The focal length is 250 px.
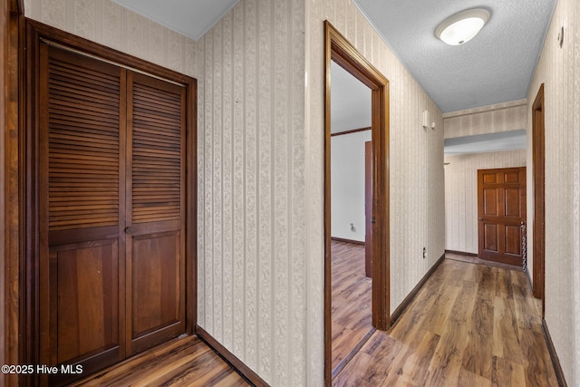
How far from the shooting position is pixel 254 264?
5.10 feet

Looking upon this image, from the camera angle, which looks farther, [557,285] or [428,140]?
[428,140]

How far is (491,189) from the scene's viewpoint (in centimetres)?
475

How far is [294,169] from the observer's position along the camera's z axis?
1.32 metres

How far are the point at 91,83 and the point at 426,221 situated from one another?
11.4 ft

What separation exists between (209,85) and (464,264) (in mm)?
4547

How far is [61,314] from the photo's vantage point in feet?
4.84

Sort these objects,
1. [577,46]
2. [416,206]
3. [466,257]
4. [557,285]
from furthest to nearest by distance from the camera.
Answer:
1. [466,257]
2. [416,206]
3. [557,285]
4. [577,46]

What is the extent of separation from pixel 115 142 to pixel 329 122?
1421 mm

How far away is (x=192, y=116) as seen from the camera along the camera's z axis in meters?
2.02

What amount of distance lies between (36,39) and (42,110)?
1.25 feet

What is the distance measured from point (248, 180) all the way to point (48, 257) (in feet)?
4.01

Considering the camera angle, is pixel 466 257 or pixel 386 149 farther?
pixel 466 257

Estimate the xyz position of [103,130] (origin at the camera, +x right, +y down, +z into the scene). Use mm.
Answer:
(-1216, -408, 1612)

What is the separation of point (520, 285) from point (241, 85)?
4.03 metres

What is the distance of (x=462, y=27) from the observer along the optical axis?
5.92 ft

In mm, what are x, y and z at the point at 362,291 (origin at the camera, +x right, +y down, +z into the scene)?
(853, 1159, 2924)

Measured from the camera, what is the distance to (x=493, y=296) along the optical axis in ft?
9.12

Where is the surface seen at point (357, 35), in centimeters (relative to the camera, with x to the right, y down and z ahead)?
(47, -109, 171)

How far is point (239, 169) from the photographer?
1.67m

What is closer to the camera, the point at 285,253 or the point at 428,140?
the point at 285,253

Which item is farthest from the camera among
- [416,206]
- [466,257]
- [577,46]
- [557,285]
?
[466,257]

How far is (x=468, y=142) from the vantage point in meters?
4.30
